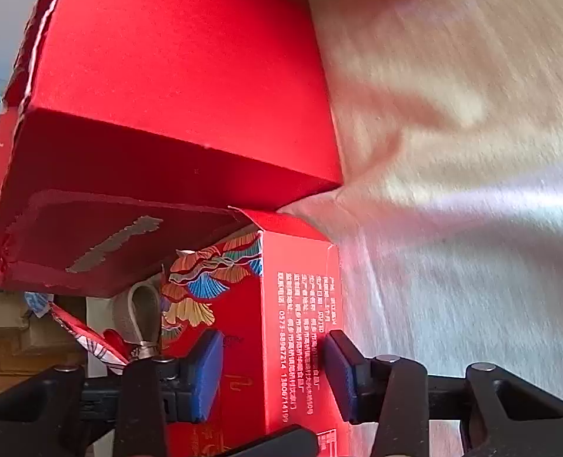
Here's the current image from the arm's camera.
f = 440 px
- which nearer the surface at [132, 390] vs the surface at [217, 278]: the surface at [132, 390]
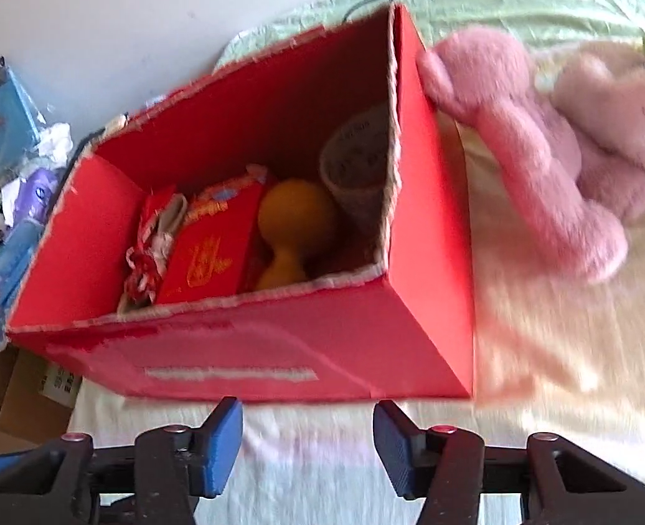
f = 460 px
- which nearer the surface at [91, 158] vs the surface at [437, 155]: the surface at [437, 155]
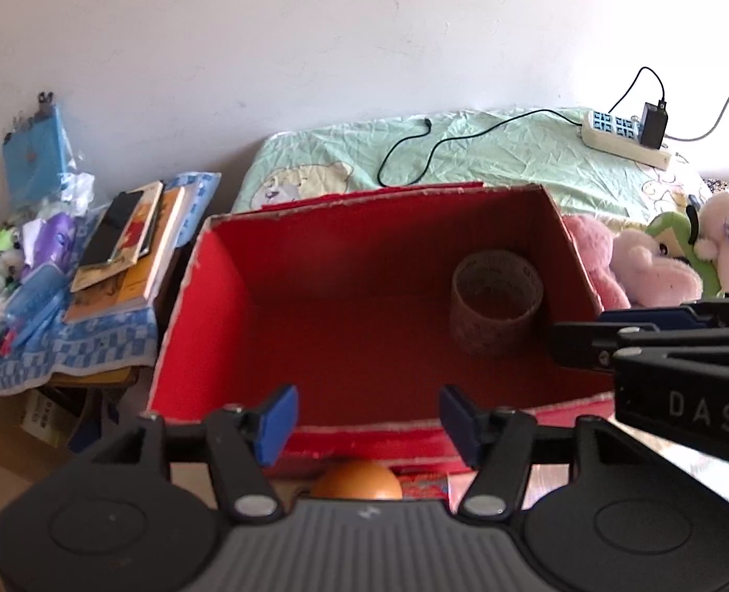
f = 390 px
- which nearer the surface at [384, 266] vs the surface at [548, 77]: the surface at [384, 266]
